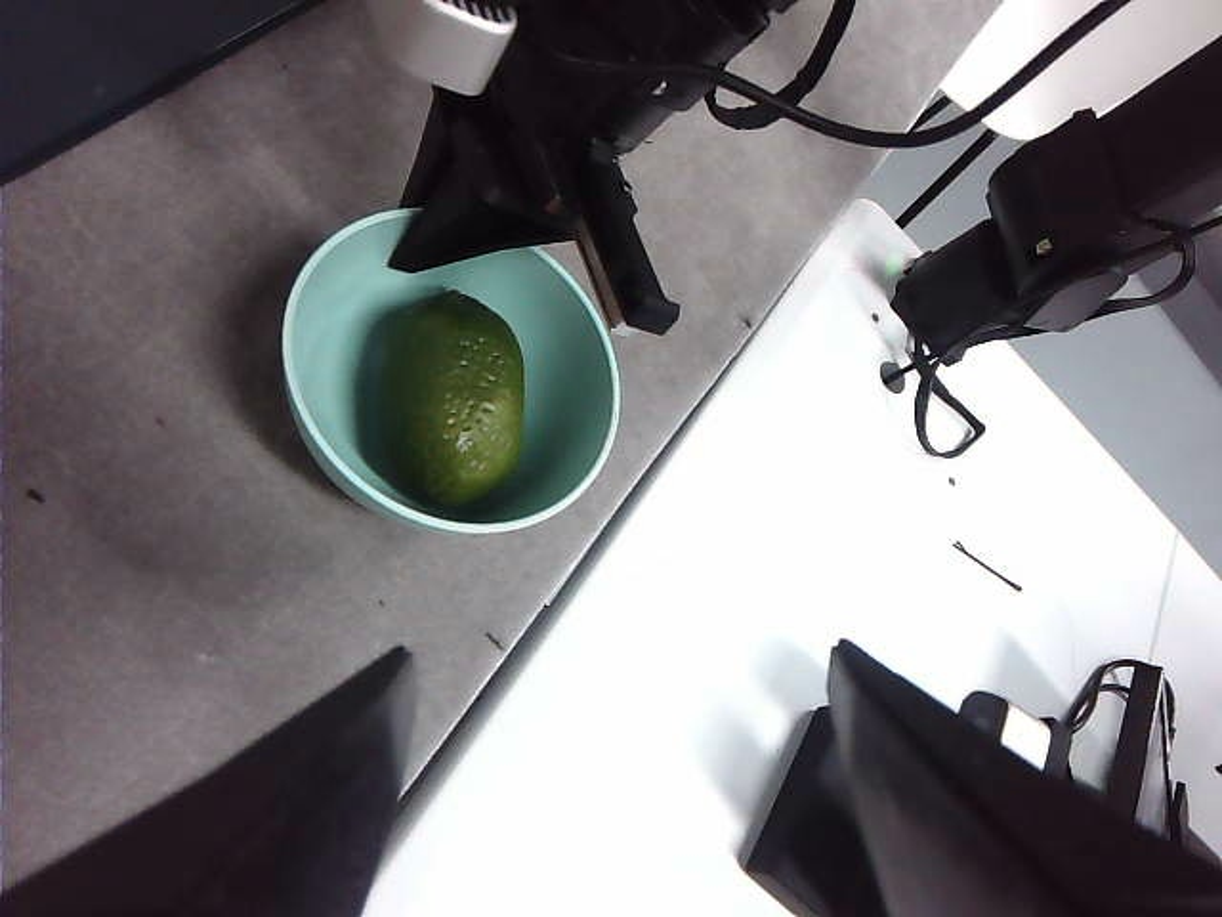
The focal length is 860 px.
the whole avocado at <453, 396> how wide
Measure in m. approximately 0.046 m
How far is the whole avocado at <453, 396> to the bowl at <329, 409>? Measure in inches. approximately 2.2 in
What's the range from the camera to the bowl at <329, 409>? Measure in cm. approximately 31.9 cm
